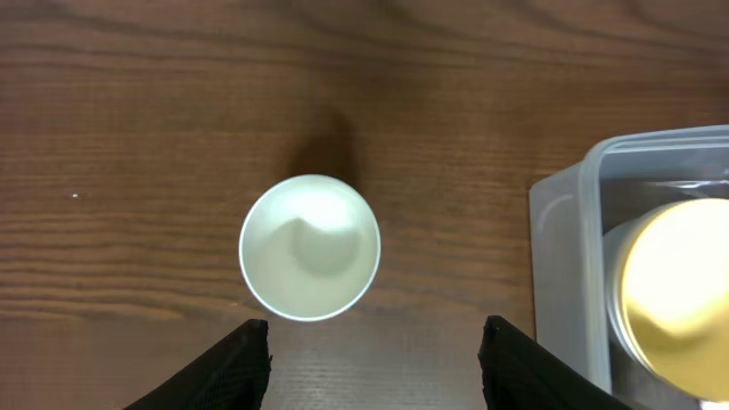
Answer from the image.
The container at pixel [578, 206] - right of the hand or not?
1: No
2: Yes
Answer:
2
Along the approach vector, what's the offset from the TCP to the container at pixel [578, 206]?
1: 3.0cm
2: 5.7cm
3: 10.9cm
Answer:
3
